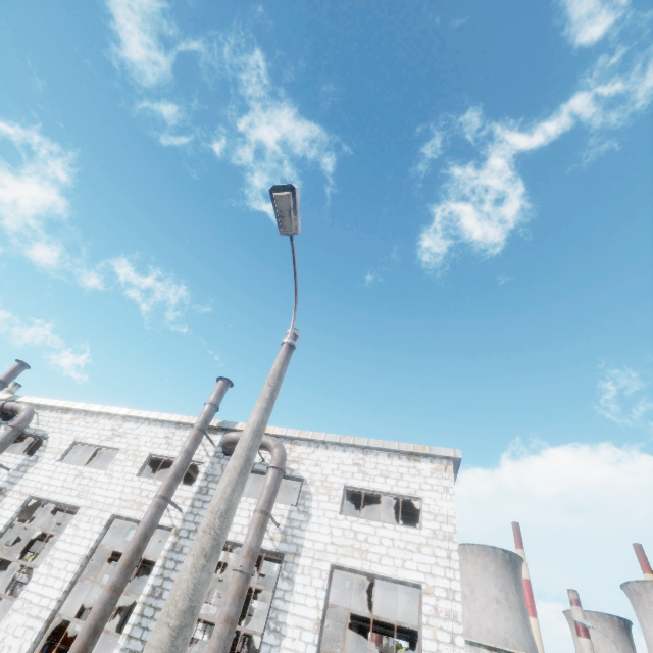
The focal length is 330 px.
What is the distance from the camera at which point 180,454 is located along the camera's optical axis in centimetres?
1312

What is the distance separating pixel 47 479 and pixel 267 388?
1595cm

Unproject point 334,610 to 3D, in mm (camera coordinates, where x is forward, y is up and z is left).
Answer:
(23188, -20180, -543)

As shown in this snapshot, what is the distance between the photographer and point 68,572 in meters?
11.7

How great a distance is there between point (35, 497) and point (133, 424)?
4.50 meters

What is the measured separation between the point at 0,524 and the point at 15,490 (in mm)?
1439

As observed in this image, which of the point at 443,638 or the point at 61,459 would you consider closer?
the point at 443,638

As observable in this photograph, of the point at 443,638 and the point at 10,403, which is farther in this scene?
the point at 10,403

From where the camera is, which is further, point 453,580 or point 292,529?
point 292,529

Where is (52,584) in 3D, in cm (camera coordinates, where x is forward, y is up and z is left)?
(1152, -909, 967)

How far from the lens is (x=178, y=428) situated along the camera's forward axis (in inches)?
615

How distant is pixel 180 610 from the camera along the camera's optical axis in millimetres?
3328

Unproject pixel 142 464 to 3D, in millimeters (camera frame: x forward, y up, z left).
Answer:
(14453, -6120, 8152)

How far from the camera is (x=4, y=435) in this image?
15.3 meters

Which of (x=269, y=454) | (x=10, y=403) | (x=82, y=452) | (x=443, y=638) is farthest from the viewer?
(x=82, y=452)

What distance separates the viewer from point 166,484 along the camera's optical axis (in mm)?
12289

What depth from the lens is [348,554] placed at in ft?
35.6

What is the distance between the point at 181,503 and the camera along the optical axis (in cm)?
1294

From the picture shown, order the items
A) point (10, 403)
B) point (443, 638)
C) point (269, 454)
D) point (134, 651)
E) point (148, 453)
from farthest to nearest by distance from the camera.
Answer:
point (10, 403) → point (148, 453) → point (269, 454) → point (134, 651) → point (443, 638)

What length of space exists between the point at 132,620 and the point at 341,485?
308 inches

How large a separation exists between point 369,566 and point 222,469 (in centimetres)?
680

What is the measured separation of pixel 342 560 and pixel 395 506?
7.71 m

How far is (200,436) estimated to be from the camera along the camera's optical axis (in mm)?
13836
